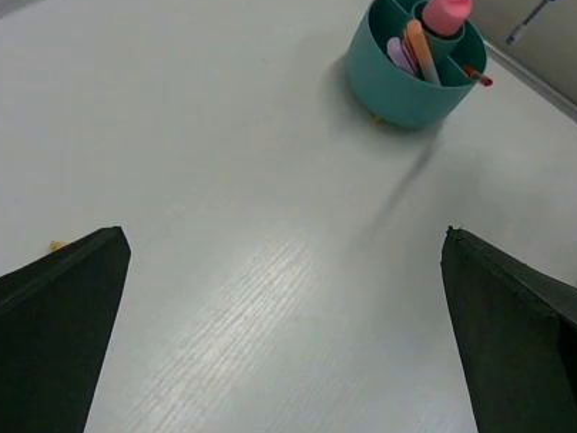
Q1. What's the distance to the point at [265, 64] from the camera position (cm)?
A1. Estimated at 64.6 centimetres.

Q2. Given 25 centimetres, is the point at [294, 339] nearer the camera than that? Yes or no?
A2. No.

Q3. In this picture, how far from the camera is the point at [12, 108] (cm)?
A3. It's roughly 53.2 centimetres from the lens.

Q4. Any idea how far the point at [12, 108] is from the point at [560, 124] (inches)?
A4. Looks like 26.4 inches.

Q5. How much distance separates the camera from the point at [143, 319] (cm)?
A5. Estimated at 47.8 centimetres.

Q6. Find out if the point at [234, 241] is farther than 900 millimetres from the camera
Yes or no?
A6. No.

